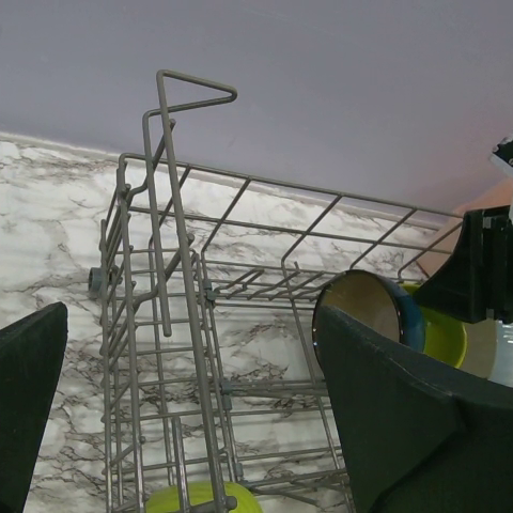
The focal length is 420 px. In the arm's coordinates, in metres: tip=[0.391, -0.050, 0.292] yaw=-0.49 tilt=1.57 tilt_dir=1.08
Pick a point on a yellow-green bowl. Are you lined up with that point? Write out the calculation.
Yellow-green bowl: at (445, 331)
Going straight down, the gripper lands at: (82, 481)
Gap right in the image ≈ 0.330 m
Gap up in the image ≈ 0.141 m
Image right, in the arm's axes = (cos(yaw), sin(yaw)) = (cos(-0.49), sin(-0.49)) = (0.882, -0.471)
Image up, in the arm's axes = (-sin(yaw), cos(yaw)) = (0.471, 0.882)
Move = gap right * image right + gap up * image up = 0.330 * (0.882, -0.471) + 0.141 * (0.471, 0.882) = (0.357, -0.031) m
Goal = tip + move = (0.391, -0.050) + (0.357, -0.031) = (0.748, -0.081) m
Distance to move = sqrt(0.357^2 + (-0.031)^2) = 0.358 m
Lined up (within 0.02 m)? 0.358 >= 0.02, so no
